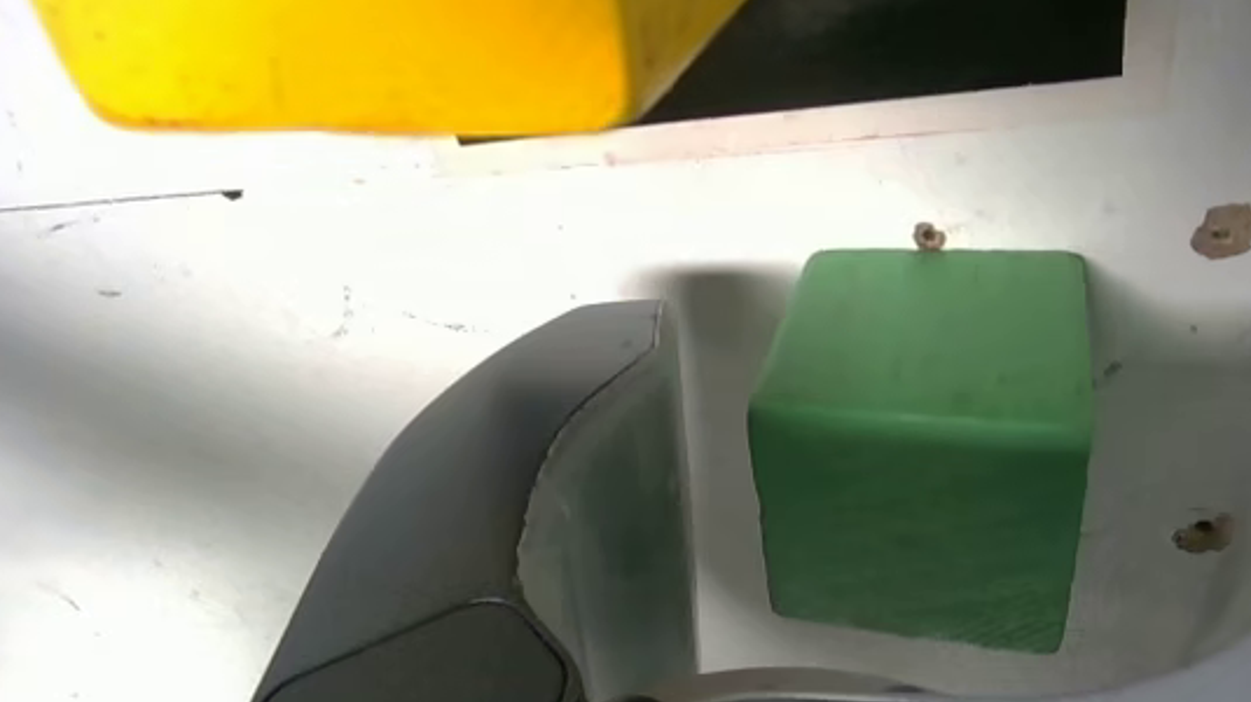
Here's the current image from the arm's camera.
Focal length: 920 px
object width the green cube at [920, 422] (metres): 0.039
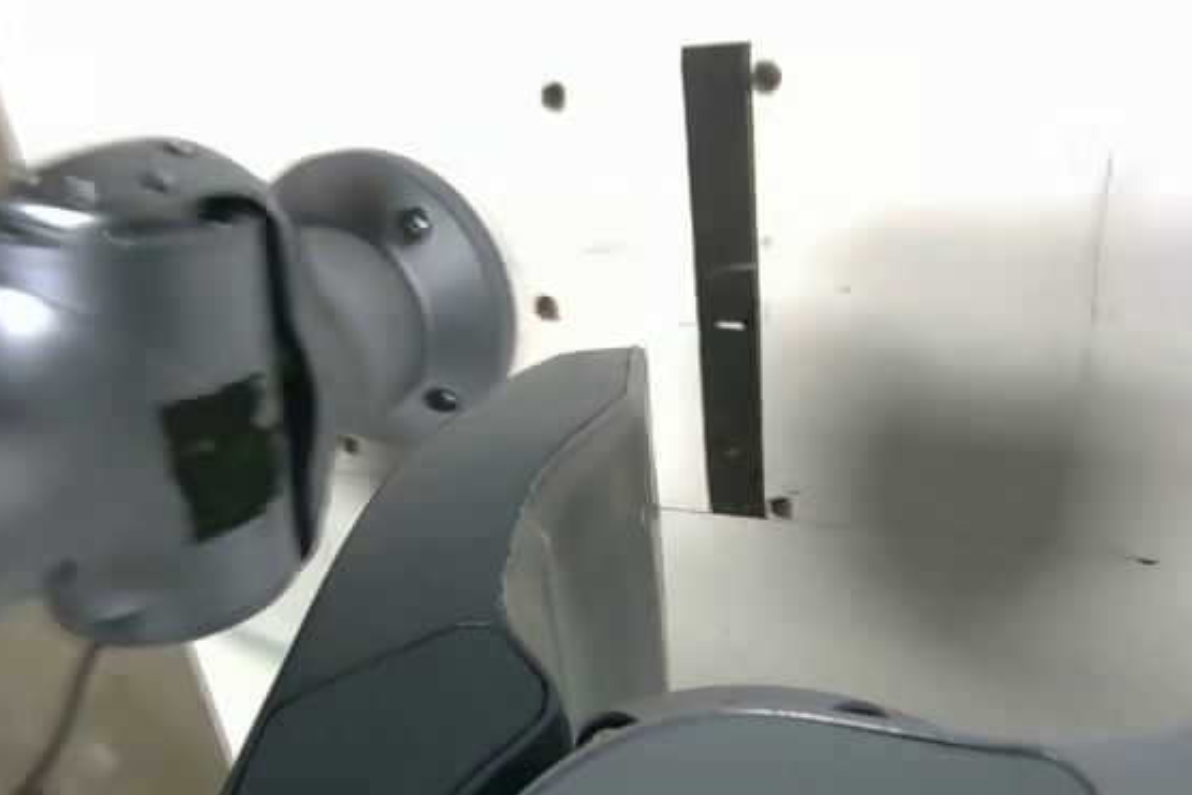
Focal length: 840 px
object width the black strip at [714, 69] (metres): 0.019
